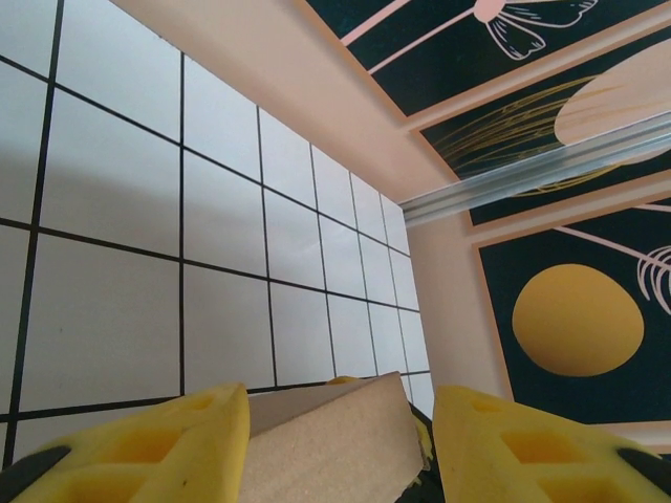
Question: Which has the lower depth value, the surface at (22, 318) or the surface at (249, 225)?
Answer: The surface at (22, 318)

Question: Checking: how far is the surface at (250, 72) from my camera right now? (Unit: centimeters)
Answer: Approx. 42.4 centimetres

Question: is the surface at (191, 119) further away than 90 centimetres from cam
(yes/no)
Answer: No

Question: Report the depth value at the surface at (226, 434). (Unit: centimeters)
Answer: Approx. 7.7 centimetres

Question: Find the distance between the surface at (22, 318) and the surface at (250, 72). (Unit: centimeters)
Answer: Approx. 31.2 centimetres

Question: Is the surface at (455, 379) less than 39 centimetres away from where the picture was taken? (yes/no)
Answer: No

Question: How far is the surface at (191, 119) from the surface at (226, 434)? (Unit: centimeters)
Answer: Approx. 33.8 centimetres

